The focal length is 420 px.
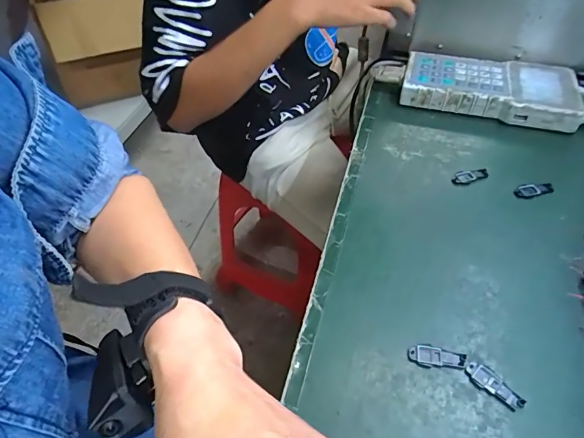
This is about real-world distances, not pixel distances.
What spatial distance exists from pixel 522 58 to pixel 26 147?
0.571m

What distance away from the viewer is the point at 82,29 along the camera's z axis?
4.746ft

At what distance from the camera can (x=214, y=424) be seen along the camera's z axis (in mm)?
179

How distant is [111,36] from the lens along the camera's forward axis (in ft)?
4.734

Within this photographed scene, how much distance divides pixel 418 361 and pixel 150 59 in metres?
0.525

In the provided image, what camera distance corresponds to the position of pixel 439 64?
533 mm

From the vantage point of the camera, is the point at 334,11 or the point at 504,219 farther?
the point at 334,11

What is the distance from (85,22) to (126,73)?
37.3 centimetres

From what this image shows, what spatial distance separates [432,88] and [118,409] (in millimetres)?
461

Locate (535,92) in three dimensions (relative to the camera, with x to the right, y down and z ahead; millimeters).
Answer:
(286, -149, 496)

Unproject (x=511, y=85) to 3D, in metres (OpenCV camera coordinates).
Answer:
(0.267, -0.162, 0.511)

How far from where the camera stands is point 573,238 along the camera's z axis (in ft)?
1.241

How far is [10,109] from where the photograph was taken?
0.250 meters

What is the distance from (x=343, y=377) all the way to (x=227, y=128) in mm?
525

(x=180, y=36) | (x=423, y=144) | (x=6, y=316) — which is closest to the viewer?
(x=6, y=316)

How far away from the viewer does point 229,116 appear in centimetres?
71.6

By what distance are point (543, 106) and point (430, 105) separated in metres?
0.123

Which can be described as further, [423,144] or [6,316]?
[423,144]

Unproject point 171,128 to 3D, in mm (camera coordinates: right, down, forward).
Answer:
(-184, -139, 645)

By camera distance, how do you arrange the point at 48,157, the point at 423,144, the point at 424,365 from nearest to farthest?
the point at 48,157, the point at 424,365, the point at 423,144

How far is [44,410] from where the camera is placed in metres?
0.221

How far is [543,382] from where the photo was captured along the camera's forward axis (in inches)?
11.65

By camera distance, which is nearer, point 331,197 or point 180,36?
point 180,36
